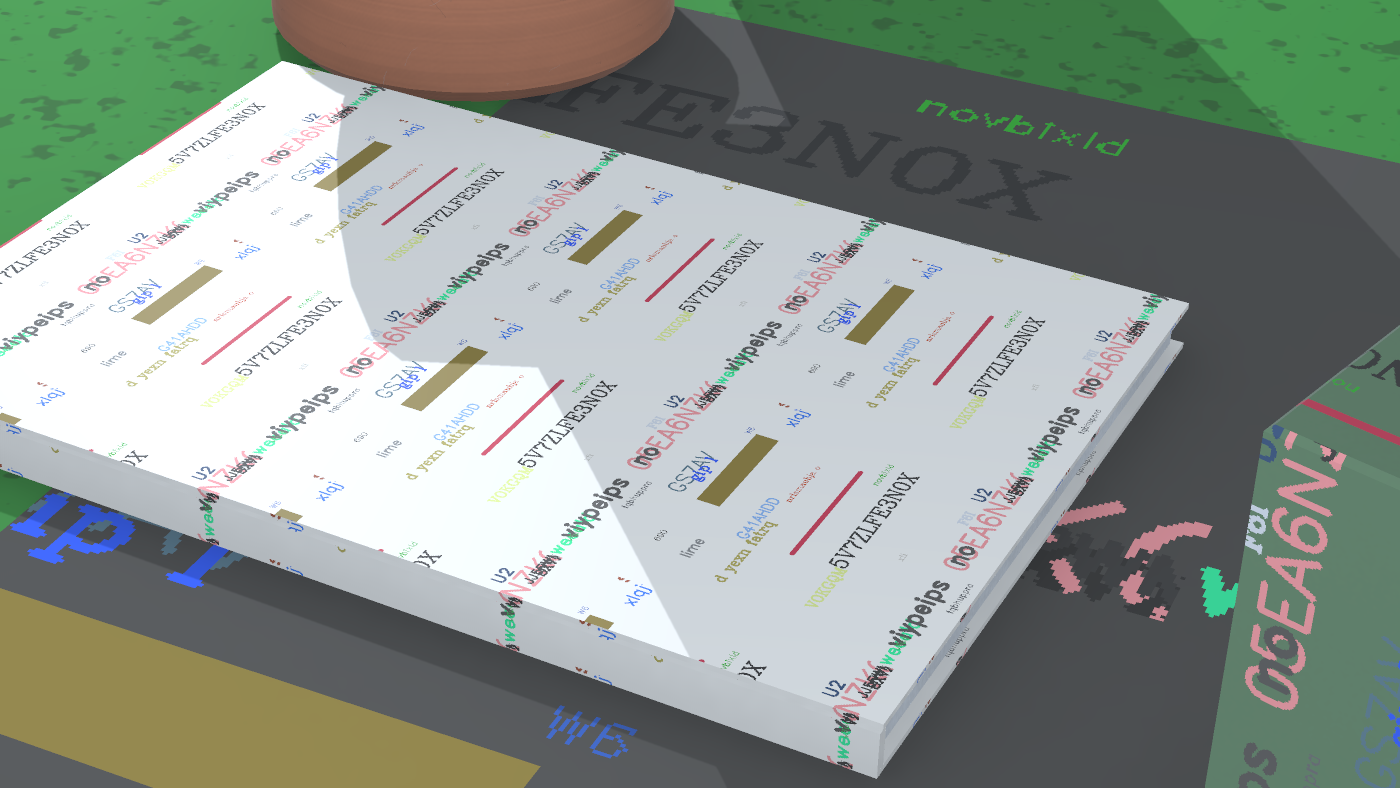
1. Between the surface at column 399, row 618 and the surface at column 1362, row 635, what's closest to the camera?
The surface at column 1362, row 635.
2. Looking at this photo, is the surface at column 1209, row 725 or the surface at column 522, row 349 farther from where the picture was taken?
The surface at column 522, row 349.
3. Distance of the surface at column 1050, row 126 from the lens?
Around 540 mm.
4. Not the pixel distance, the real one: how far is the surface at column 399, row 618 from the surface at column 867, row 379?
Around 91 mm.
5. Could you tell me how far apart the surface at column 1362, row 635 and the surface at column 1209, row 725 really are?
Around 103 mm.
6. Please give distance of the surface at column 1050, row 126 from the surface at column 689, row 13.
Around 88 mm.
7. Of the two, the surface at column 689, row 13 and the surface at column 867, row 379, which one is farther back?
The surface at column 689, row 13.
